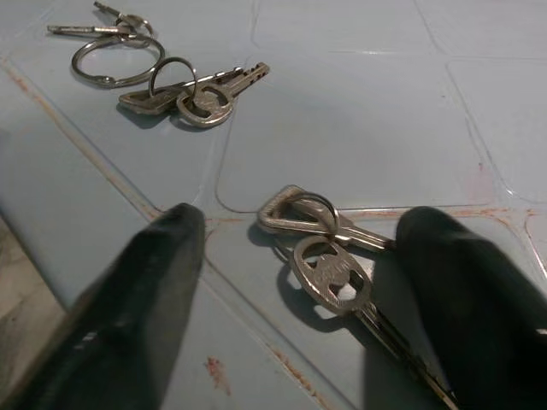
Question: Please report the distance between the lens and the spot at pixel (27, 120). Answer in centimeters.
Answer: 13.8 cm

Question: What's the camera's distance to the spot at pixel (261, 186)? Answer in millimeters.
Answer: 122 mm

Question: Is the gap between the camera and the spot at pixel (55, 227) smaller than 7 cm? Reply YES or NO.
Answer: NO

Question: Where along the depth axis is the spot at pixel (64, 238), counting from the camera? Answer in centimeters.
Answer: 10.4 cm

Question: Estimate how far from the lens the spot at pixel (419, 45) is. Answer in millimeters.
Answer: 189 mm

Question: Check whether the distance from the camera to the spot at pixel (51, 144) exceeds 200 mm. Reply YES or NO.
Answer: NO

